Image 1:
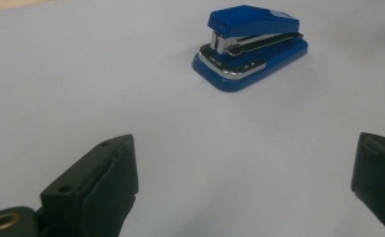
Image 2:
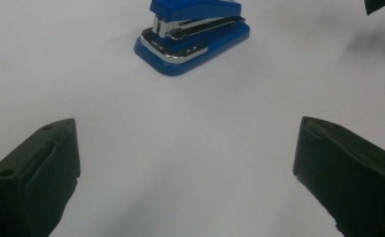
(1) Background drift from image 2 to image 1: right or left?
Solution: Right.
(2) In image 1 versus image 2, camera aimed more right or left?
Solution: Left.
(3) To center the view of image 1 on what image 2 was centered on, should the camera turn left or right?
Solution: Right.
